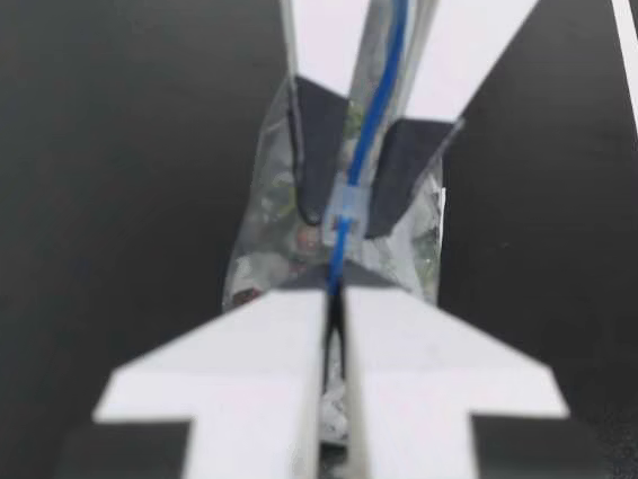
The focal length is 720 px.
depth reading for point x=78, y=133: 359 mm
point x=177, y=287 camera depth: 304 mm
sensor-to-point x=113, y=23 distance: 417 mm
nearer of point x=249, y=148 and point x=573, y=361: point x=573, y=361
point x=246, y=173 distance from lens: 347 mm
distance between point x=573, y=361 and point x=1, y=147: 281 mm
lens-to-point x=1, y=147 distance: 352 mm
